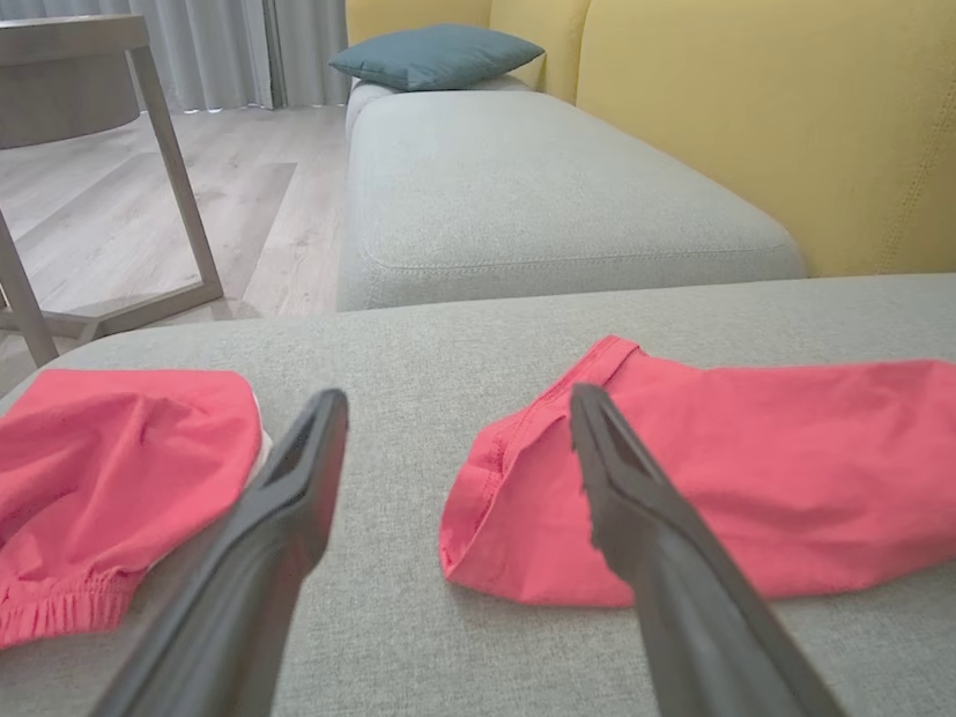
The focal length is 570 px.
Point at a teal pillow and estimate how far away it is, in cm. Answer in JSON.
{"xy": [437, 57], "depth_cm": 156.5}
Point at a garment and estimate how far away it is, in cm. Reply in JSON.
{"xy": [868, 467], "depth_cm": 22.8}
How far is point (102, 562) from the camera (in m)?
0.205
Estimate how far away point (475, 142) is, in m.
0.938
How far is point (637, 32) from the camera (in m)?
1.170
